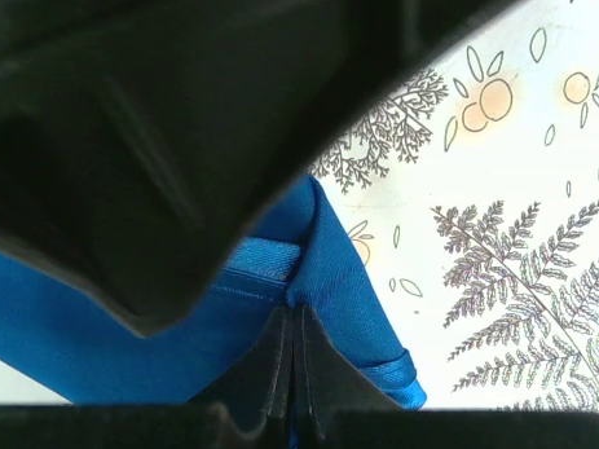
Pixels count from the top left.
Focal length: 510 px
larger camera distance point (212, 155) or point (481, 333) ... point (481, 333)
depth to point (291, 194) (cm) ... 14.3
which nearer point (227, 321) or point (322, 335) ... point (322, 335)
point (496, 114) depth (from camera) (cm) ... 14.6
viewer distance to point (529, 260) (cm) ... 16.0
